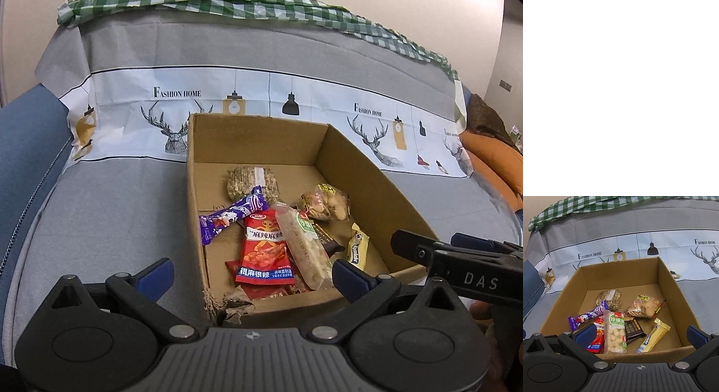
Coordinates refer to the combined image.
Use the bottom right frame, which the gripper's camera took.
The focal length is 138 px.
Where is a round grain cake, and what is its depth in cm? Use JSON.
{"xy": [609, 298], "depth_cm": 39.6}
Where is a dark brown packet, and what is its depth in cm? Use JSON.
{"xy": [634, 330], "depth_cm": 30.5}
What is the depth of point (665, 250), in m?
0.668
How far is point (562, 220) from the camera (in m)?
0.574
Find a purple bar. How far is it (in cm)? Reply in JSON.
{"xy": [588, 317], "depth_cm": 33.8}
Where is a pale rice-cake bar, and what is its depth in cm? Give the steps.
Position in the image: (615, 333)
Edges: (604, 332), (625, 332)
Size in pixels = 625 - 604 = 21 px
True size ≈ 4.3 cm
Distance = focal length × true size / size in pixels = 138 × 4.3 / 21 = 28.3 cm
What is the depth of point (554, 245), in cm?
60.3
